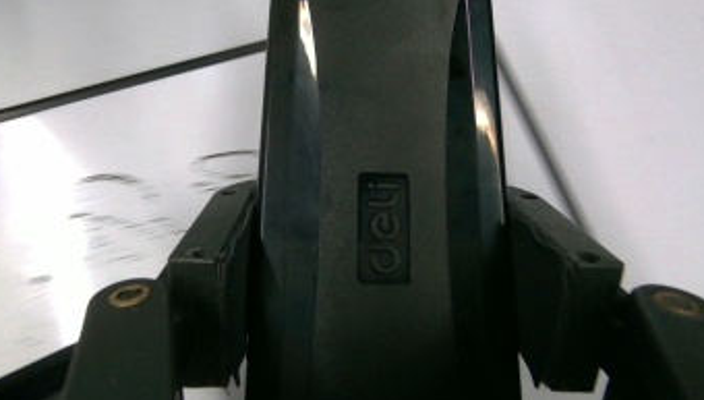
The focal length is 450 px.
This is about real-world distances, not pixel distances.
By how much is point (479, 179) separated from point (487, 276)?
17 mm

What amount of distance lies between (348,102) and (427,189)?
0.069 feet

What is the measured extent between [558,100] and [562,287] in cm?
9.4

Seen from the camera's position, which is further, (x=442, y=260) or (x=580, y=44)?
(x=580, y=44)

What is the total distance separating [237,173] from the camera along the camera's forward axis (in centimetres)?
11.5

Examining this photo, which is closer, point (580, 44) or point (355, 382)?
point (355, 382)

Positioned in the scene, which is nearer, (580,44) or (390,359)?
(390,359)

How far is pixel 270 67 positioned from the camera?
82 mm

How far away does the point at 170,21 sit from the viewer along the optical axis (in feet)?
0.40

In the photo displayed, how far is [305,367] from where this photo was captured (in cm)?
7.3

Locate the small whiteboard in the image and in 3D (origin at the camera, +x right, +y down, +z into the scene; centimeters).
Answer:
(11, 222), at (-8.1, 0.6, 10.3)

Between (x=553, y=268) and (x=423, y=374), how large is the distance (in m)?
0.03

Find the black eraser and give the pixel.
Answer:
[375,189]

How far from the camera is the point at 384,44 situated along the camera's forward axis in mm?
84

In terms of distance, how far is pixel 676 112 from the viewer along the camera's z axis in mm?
149

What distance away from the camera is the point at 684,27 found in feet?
0.52

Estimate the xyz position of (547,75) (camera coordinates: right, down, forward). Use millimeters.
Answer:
(61, -39, 143)

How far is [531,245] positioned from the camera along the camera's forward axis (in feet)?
0.24

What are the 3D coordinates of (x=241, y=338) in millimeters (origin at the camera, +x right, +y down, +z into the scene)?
(-18, 23, 73)
